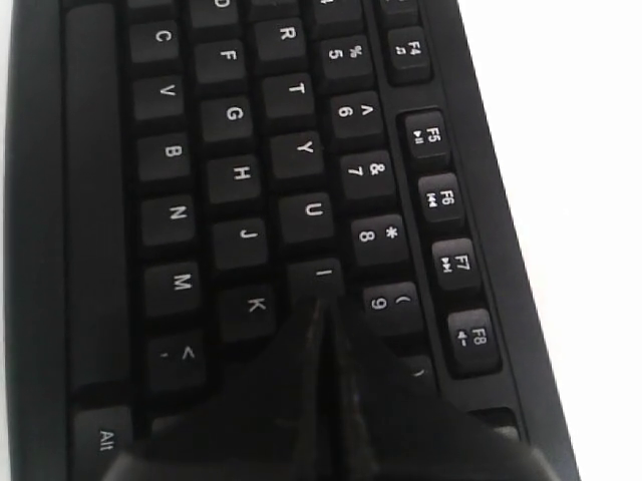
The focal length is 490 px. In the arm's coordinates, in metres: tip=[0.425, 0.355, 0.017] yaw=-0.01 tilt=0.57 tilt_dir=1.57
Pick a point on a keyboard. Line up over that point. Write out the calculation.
Keyboard: pixel (224, 160)
Going straight down, the gripper lands at: (325, 357)
Error right in the image ≈ -0.031 m
Error up in the image ≈ 0.054 m
Image right, in the arm's axes = (cos(yaw), sin(yaw)) = (cos(-0.01), sin(-0.01)) = (1.000, -0.010)
Image up, in the arm's axes = (-sin(yaw), cos(yaw)) = (0.010, 1.000)
Move = error right · image right + error up · image up = -0.031 · (1.000, -0.010) + 0.054 · (0.010, 1.000) = (-0.030, 0.054) m
Goal = tip + move = (0.425, 0.355) + (-0.030, 0.054) = (0.395, 0.409) m
Distance to move = √((-0.030)² + 0.054²) = 0.062 m
Lined up already (within 0.02 m)? 0.062 ≥ 0.02, so no
